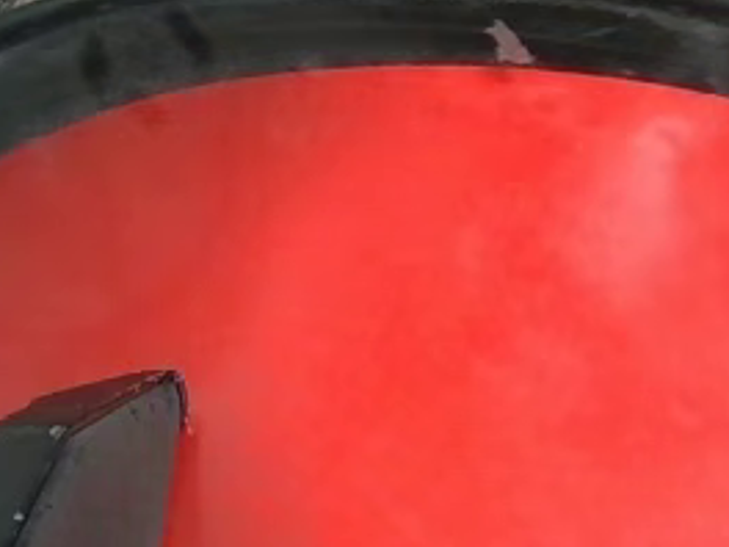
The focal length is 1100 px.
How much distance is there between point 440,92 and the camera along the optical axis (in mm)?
131

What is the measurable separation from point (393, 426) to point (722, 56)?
61 millimetres

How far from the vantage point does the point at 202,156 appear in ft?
0.428

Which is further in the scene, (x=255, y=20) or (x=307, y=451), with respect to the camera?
(x=255, y=20)

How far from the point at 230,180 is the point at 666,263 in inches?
1.97

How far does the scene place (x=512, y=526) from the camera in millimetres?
101

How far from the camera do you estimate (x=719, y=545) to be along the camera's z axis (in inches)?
3.82

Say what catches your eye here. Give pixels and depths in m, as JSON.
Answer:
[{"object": "table tennis paddle", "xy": [509, 371], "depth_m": 0.109}]

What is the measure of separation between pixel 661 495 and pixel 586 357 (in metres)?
0.016

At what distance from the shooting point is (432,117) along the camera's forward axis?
129 mm

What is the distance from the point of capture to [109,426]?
8.7 cm

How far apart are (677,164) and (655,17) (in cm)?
2.2

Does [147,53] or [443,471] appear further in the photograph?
[147,53]

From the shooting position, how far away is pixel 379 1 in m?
0.140

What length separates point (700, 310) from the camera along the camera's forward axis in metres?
0.110

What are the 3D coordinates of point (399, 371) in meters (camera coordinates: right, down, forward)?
(0.004, 0.010, 0.111)

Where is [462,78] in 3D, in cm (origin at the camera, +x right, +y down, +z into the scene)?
(1.2, -2.3, 13.2)
